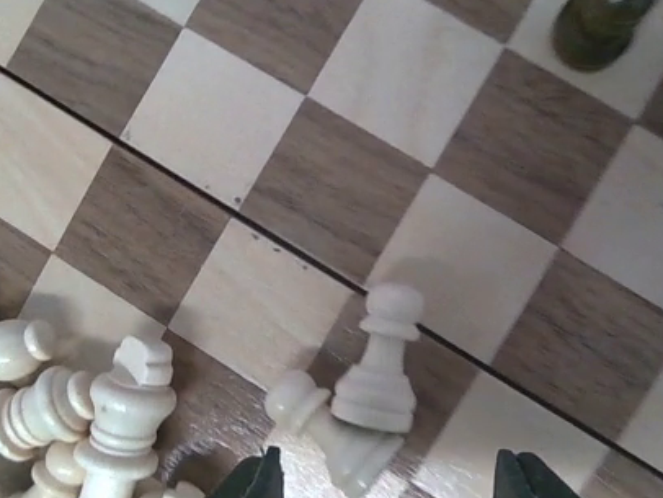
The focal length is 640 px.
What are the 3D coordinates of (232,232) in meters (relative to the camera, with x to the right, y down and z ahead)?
(-0.021, -0.003, 0.137)

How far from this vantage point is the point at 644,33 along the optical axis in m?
0.126

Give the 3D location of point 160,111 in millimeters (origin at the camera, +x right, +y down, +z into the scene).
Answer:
(-36, -29, 139)

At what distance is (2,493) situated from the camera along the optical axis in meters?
0.145

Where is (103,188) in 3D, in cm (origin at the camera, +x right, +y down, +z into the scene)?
(-4.9, -1.3, 14.1)

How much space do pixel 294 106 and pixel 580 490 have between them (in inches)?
3.89

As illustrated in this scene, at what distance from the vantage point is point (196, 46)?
0.455 ft

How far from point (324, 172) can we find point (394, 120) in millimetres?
18

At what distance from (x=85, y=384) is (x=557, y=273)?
0.323 ft

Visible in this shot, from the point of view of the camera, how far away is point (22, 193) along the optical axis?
0.471ft

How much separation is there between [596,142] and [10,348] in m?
0.125

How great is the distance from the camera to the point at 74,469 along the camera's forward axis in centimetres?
13.2

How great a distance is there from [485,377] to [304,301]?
4.1 centimetres

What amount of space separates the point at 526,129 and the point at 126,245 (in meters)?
0.088

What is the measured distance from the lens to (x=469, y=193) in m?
0.130

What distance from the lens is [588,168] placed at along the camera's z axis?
0.127 meters

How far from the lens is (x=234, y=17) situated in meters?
0.138

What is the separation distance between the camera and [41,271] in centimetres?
14.3
